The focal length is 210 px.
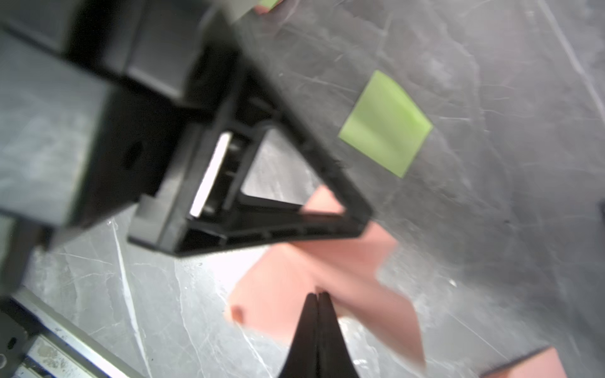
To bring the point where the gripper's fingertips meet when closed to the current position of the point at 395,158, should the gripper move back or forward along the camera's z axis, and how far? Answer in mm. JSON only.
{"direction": "forward", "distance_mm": 114}

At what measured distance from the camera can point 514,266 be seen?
20.1cm

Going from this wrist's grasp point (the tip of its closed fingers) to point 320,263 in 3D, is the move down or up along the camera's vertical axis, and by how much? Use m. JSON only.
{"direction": "up", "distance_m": 0.019}

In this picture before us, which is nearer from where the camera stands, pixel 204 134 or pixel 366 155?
pixel 204 134

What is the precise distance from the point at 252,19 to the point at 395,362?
0.347 metres

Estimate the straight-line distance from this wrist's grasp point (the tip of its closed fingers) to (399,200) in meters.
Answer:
0.145

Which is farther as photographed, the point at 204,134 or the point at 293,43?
the point at 293,43

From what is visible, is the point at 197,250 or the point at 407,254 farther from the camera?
the point at 407,254

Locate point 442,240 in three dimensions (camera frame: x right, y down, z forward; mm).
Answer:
(125, 51, 204)

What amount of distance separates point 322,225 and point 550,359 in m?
0.277

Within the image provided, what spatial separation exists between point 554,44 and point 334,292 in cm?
31.3

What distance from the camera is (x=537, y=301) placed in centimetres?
19.9

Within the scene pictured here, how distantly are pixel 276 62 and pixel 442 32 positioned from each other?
169 millimetres

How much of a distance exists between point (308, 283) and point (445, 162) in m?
0.185

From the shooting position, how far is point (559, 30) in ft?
0.689

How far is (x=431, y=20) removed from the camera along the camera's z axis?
21.4 cm

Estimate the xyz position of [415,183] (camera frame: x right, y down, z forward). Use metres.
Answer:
(0.101, -0.001, 0.208)

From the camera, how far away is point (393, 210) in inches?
8.15

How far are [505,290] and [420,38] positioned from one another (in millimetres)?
243

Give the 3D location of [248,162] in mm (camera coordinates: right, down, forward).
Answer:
(-22, -7, 73)

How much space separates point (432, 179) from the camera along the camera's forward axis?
207mm

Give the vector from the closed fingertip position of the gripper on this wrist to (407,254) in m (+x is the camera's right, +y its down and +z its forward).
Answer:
(0.092, 0.013, 0.110)

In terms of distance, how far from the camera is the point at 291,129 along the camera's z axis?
74 mm

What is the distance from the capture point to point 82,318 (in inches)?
8.27

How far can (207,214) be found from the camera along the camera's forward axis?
71mm
